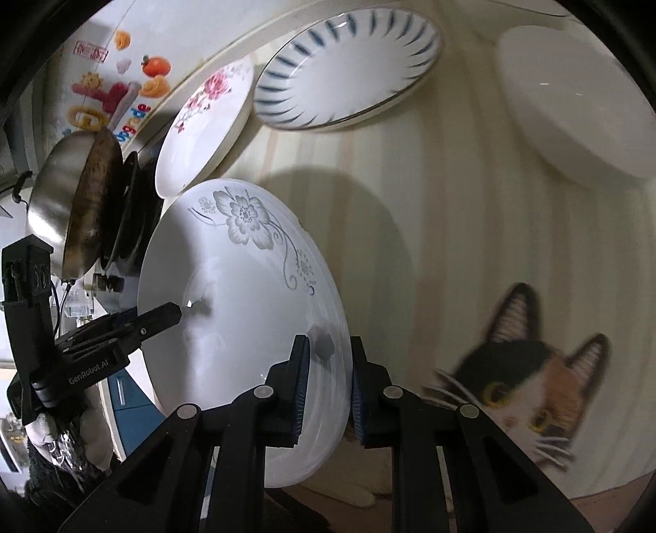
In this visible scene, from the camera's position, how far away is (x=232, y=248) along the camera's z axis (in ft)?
0.52

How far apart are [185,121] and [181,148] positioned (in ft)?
0.16

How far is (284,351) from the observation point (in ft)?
0.48

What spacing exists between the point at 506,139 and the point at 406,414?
168 millimetres

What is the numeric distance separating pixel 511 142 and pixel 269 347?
0.679ft

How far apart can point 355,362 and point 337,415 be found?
25 mm

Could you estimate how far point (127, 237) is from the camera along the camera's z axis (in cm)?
33.2

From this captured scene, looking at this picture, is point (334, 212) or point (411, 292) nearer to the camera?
point (411, 292)

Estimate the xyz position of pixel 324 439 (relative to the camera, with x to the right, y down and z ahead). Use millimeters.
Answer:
(-1, 71, 98)

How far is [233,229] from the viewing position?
15.1cm

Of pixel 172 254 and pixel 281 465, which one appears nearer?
pixel 281 465

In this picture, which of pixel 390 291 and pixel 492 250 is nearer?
pixel 492 250

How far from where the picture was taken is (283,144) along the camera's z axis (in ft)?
0.67

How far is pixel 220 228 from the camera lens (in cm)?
15.7

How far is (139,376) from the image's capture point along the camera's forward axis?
0.34 m

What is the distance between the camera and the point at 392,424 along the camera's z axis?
66 mm

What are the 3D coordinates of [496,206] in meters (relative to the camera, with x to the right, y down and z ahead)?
(0.099, -0.043, 0.121)
